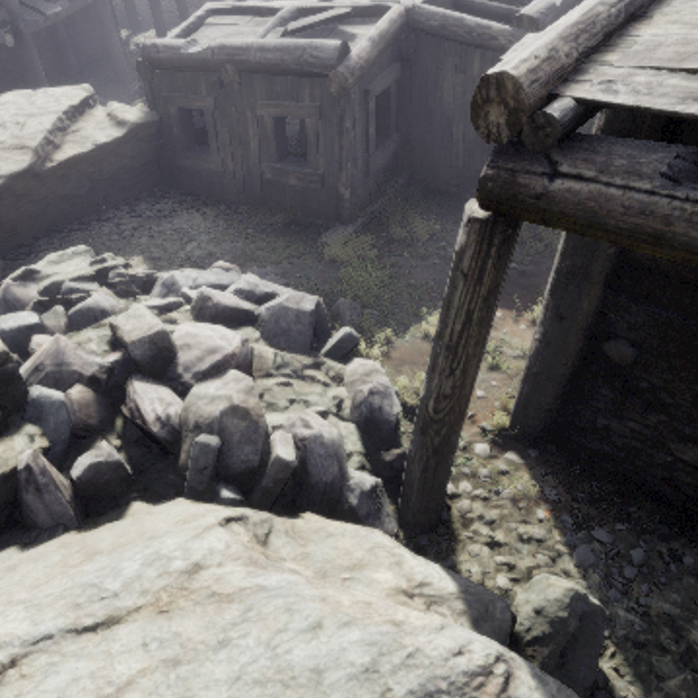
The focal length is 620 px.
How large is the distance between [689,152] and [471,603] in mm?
3443

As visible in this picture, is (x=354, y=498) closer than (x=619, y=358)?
Yes

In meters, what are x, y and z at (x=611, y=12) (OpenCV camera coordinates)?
(1.67, -2.19, 4.56)

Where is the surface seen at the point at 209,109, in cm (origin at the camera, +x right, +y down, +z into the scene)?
(-280, -462, 1218)

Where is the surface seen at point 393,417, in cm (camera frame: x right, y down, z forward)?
(47, 82, 741)

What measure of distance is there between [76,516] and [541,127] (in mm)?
5120

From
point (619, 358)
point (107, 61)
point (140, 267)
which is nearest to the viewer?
point (619, 358)

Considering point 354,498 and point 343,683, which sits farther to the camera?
point 354,498

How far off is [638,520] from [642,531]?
0.65 ft

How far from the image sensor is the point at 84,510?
588 cm

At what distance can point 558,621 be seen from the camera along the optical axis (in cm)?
538

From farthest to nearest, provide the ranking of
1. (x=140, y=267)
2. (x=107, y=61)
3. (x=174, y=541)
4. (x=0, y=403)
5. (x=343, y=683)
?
(x=107, y=61), (x=140, y=267), (x=0, y=403), (x=174, y=541), (x=343, y=683)

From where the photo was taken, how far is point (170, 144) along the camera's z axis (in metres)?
13.2

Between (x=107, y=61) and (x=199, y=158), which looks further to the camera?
(x=107, y=61)

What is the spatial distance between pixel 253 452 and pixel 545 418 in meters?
3.48

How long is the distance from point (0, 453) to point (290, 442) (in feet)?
9.62

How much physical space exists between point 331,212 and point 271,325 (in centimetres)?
469

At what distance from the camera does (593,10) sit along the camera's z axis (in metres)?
4.53

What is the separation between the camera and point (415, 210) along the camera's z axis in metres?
12.4

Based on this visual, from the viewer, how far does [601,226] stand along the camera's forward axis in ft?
13.2

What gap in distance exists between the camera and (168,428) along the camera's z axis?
6.30m

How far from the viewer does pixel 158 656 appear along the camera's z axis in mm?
3894

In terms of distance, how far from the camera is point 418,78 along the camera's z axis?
12.6 meters
